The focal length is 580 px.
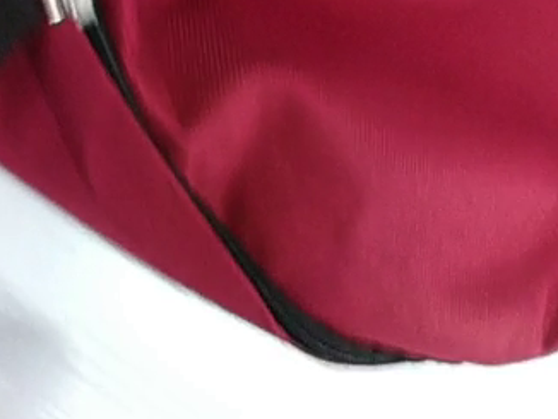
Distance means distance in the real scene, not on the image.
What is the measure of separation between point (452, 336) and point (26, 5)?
125mm

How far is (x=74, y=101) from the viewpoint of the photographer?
10.9cm

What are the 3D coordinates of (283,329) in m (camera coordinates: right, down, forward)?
(0.001, 0.028, 0.133)

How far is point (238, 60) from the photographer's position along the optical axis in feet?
0.388

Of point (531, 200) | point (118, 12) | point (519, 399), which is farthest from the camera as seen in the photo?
point (519, 399)

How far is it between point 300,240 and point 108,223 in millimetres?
42

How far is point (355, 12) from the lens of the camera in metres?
0.135

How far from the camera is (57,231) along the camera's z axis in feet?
0.424

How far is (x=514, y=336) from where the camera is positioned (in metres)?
0.150

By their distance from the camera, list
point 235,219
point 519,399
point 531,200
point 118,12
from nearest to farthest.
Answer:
point 118,12
point 235,219
point 531,200
point 519,399

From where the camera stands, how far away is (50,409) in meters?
0.132

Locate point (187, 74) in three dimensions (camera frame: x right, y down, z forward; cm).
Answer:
(-1.9, -2.8, 11.6)

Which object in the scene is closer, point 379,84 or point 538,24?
point 379,84

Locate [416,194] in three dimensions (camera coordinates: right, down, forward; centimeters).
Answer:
(3.2, -0.3, 13.3)

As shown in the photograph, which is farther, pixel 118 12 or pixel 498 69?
pixel 498 69

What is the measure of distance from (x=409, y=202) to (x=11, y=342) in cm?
9.9

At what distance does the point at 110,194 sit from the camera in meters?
0.119

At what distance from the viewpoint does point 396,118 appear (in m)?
0.130

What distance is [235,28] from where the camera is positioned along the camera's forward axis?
4.77 inches

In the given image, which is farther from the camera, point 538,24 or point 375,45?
point 538,24

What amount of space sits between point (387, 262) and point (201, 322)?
0.051 meters

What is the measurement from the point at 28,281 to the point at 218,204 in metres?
0.049
